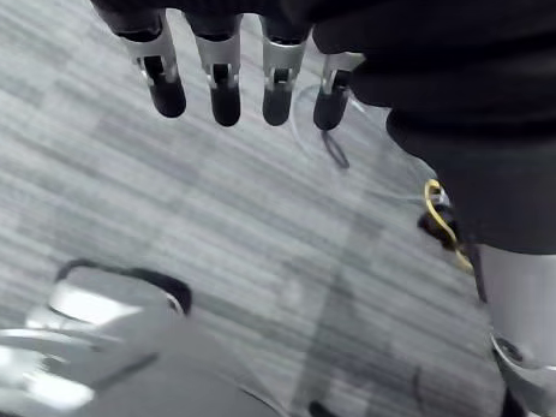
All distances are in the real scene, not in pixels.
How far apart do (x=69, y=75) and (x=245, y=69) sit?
0.306m

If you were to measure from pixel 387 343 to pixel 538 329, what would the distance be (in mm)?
695

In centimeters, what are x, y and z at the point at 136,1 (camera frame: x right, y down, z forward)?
(-3.3, -4.9, 8.2)

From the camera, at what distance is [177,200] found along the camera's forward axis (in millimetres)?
613

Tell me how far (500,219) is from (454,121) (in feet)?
0.080

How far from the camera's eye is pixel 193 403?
7.59 inches

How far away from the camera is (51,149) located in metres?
0.543

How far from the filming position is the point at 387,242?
76.2cm

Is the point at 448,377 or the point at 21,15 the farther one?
the point at 448,377

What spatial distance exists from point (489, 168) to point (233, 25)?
0.100 m

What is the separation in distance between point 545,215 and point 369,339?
71.6 centimetres

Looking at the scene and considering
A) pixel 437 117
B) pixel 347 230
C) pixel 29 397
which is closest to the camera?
pixel 437 117

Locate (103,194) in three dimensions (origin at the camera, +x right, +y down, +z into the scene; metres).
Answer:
(-0.279, -0.023, 0.569)

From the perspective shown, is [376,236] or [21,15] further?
[376,236]

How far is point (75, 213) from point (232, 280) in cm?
27.7

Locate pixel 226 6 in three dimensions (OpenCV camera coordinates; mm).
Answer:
(-11, -44, 76)

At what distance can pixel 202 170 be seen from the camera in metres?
0.634

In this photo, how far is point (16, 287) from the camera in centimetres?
50.9

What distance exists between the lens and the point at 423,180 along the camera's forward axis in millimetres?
810

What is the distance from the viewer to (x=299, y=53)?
13.6 centimetres

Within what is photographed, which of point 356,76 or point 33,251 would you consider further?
point 33,251

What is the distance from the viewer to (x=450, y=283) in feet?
2.661

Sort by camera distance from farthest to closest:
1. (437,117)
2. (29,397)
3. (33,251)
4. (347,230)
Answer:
(347,230) > (33,251) > (29,397) > (437,117)
